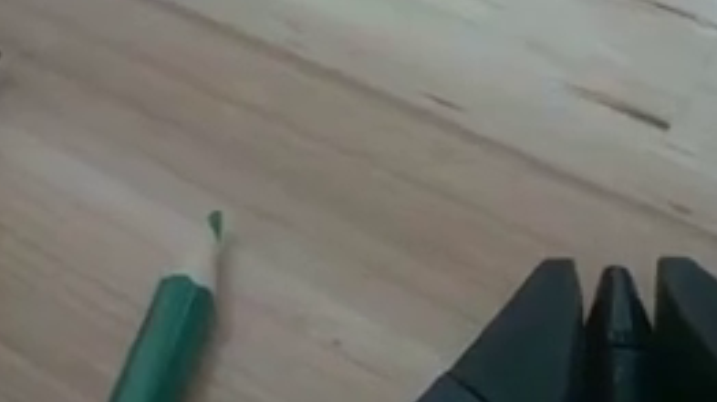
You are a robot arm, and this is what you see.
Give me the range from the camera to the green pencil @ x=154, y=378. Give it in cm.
Close to 10.4 cm.
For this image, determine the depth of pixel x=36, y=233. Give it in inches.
About 4.8 in.
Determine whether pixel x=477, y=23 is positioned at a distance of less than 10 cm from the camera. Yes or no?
No.
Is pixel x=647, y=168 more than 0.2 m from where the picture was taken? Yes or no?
No.
